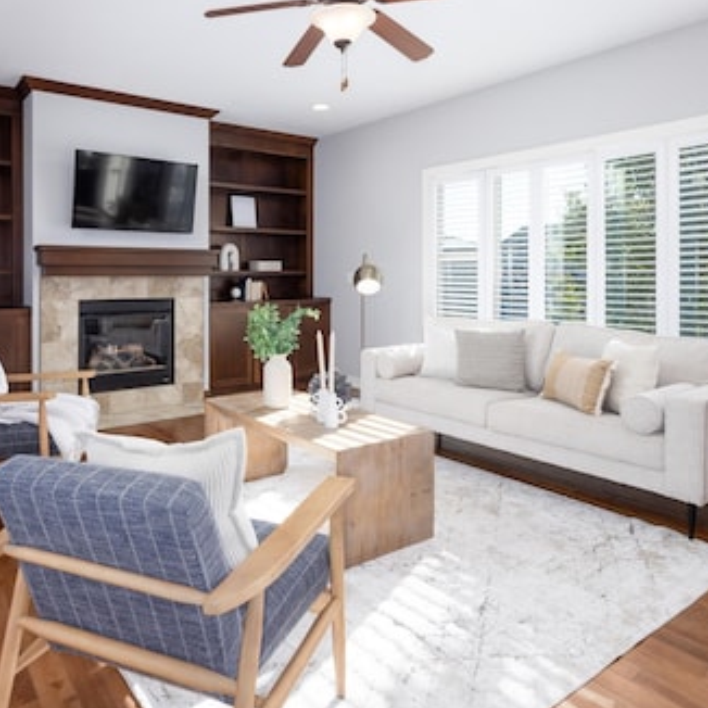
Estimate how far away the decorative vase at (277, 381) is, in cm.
330.5
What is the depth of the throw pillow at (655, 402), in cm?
284.8
